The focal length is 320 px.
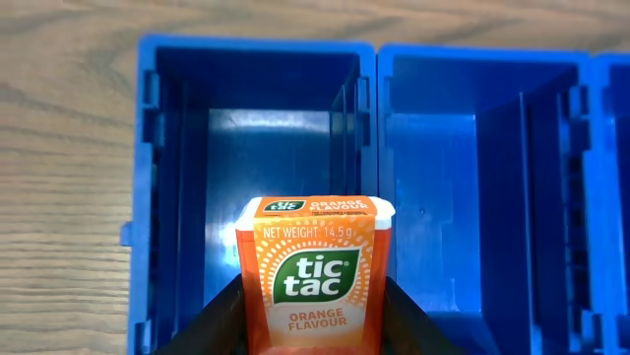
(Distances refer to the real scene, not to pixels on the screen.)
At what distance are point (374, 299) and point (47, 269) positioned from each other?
21.7 cm

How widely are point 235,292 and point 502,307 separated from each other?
0.587ft

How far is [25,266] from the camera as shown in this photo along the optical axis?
0.644 ft

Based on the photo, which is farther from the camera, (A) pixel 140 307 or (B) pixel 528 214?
(B) pixel 528 214

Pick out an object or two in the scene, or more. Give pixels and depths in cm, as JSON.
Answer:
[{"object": "upright orange mint box", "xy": [315, 271], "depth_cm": 7.7}]

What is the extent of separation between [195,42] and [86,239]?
0.493 ft

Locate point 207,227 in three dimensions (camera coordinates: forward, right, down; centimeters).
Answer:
(20.1, -6.4, 3.1)

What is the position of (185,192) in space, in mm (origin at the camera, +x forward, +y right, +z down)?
(163, -63, 7)

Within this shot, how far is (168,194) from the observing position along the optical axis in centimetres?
14.2

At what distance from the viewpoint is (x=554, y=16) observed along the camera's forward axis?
0.234 m

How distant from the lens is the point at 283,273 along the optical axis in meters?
0.077

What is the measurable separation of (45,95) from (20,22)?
5.2 cm

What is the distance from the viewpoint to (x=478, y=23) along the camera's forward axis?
0.229 meters

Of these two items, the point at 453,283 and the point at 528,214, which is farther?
the point at 453,283

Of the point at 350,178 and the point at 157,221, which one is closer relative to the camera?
the point at 157,221

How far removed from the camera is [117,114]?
20.8cm

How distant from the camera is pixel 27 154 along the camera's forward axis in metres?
0.202

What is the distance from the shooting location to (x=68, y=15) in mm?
210
